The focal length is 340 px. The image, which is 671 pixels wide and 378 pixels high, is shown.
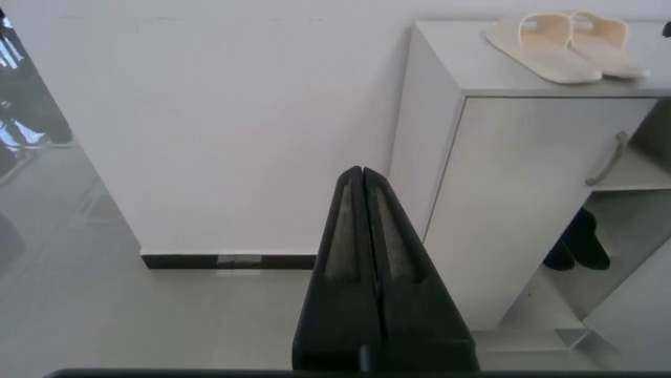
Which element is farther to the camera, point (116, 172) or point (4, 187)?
point (4, 187)

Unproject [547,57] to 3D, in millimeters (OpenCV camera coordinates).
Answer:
(259, -167, 415)

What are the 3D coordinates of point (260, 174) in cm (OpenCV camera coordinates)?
(-14.6, -3.7, 66.2)

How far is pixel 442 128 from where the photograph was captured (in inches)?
16.43

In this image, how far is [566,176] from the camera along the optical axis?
453 millimetres

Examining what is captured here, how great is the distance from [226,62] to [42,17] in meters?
0.242

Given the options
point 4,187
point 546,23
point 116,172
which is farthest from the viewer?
point 4,187

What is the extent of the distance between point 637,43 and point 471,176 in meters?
0.296

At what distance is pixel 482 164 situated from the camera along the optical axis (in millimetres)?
428

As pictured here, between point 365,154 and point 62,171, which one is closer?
point 365,154

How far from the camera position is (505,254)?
53.9 centimetres

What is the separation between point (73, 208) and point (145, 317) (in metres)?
0.397

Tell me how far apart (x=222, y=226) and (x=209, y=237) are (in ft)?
0.170

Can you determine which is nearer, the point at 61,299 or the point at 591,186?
the point at 591,186

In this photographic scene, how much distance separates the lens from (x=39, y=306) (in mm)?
714

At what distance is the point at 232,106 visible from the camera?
0.562 meters

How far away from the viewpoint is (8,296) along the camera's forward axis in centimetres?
72.3

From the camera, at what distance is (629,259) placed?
0.613 meters

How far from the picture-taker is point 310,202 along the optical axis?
0.720 metres

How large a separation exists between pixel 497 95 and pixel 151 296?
30.55 inches

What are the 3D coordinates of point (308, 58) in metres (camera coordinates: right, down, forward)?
(-0.042, -0.207, 0.519)

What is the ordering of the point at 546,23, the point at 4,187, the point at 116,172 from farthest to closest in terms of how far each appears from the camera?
the point at 4,187
the point at 116,172
the point at 546,23

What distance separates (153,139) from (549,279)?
882 mm
